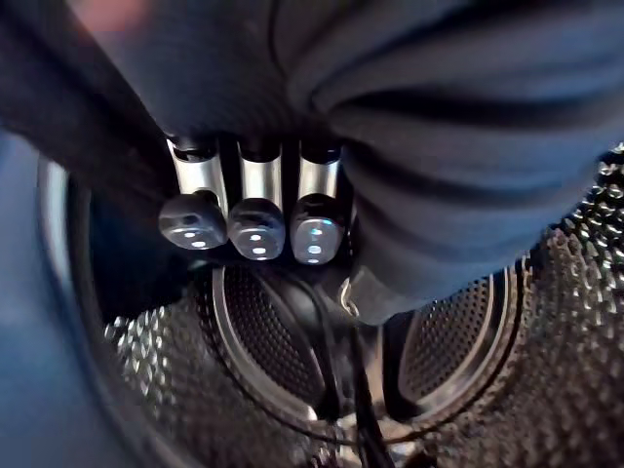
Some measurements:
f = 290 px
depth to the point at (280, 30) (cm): 6.5
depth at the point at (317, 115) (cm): 8.7
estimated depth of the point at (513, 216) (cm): 6.1
